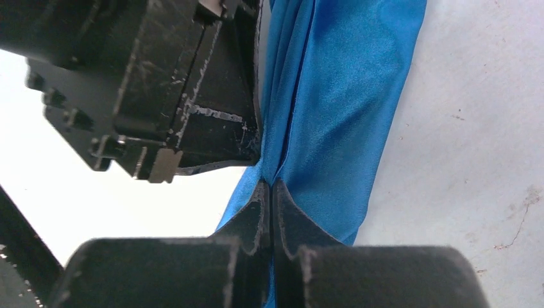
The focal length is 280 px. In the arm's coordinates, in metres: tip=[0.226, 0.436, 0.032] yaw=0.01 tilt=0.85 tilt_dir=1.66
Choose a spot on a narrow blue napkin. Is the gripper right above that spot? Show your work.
Narrow blue napkin: pixel (342, 41)
Going straight down, the gripper lands at: (274, 180)
Error right in the picture ~ 0.040 m
Error up in the picture ~ 0.080 m
Picture right, in the arm's axes = (cos(yaw), sin(yaw)) = (cos(0.01), sin(0.01)) = (1.000, 0.010)
Picture up, in the arm's axes = (-sin(yaw), cos(yaw)) = (-0.010, 1.000)
Move = error right * picture right + error up * picture up = 0.040 * (1.000, 0.010) + 0.080 * (-0.010, 1.000) = (0.039, 0.080) m
Target = tip + move = (0.226, 0.436) + (0.039, 0.080) = (0.265, 0.516) m
Length of the move = sqrt(0.039**2 + 0.080**2) = 0.089 m
Lined up (within 0.02 m)? 0.089 >= 0.02, so no
